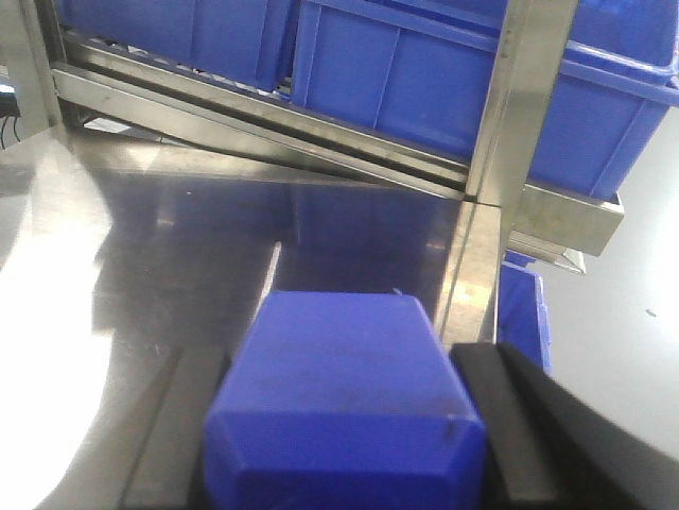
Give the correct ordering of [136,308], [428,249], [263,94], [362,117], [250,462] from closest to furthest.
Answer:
[250,462] < [136,308] < [428,249] < [362,117] < [263,94]

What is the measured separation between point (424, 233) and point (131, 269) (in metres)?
0.297

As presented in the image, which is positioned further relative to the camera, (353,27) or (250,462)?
(353,27)

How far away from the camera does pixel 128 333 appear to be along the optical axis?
415mm

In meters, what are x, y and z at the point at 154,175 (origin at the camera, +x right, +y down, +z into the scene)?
(-0.222, -0.075, 0.626)

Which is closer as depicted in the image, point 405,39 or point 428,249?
point 428,249

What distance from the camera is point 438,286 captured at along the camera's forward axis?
49.5 centimetres

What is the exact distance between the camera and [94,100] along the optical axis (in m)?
0.703

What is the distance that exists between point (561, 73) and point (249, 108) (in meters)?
0.378

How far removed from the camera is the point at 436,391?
83 millimetres

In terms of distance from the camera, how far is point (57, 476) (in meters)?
0.318

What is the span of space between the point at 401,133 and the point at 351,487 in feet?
2.108

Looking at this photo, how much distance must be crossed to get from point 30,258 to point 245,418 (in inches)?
19.07

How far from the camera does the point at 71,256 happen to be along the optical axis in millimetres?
487

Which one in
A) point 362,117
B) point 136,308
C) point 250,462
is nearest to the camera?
point 250,462

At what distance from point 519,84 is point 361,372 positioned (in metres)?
0.523

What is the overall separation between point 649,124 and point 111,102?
65.6 cm

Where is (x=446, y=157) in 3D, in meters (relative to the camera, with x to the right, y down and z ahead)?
(0.132, -0.102, 0.664)

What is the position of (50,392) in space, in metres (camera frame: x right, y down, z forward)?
(-0.199, 0.105, 0.364)

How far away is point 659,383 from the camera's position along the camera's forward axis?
1453 mm

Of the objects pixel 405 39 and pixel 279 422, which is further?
pixel 405 39

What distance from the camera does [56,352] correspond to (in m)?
0.393

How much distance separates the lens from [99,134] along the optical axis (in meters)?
0.708
